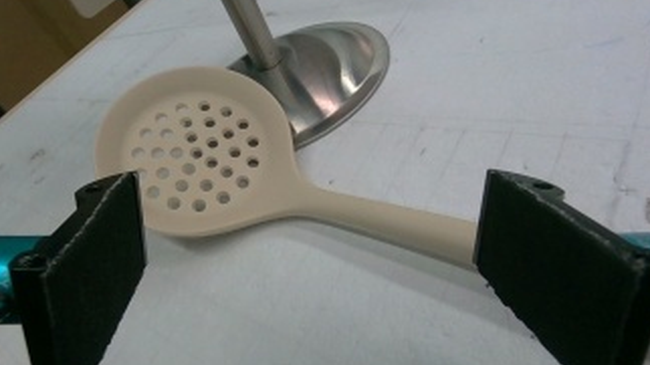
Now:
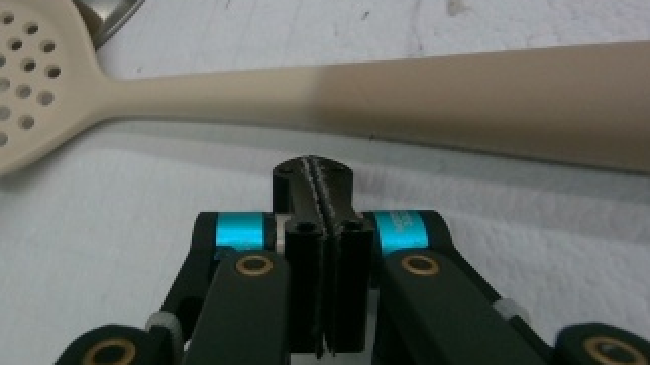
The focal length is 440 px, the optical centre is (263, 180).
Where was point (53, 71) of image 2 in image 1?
[252, 162]
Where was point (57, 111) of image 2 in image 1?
[251, 196]
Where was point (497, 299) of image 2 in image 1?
on the gripper
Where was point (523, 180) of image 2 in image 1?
out of view
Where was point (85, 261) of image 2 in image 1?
[266, 332]
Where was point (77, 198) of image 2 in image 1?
[261, 275]
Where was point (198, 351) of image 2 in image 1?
on the gripper
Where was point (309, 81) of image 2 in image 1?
hidden
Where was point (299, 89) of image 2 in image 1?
hidden
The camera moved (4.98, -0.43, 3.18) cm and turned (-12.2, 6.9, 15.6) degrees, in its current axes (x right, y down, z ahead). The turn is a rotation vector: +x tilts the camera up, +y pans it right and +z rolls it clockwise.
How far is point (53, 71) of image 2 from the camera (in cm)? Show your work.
In image 1: (252, 162)
Lens distortion: small
Without the rotation = (252, 162) rotated by (12.2, -6.9, -15.6) degrees = (180, 77)
Shift in x = 180 - 53 = 127 px
Pixels from centre = 180 - 263 = -83 px
Depth = (focal length * move right - pixels from centre * move ahead) / shift = (440 * 4.98 - (-83) * 3.18) / 127 = (2191.2 - (-263.94)) / 127 = 2455.14 / 127 = 19.3 cm
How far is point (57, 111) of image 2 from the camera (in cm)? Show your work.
In image 1: (251, 196)
Lens distortion: small
Without the rotation = (251, 196) rotated by (12.2, -6.9, -15.6) degrees = (189, 112)
Shift in x = 189 - 57 = 132 px
Pixels from centre = 189 - 263 = -74 px
Depth = (focal length * move right - pixels from centre * move ahead) / shift = (440 * 4.98 - (-74) * 3.18) / 132 = (2191.2 - (-235.32)) / 132 = 2426.52 / 132 = 18.4 cm
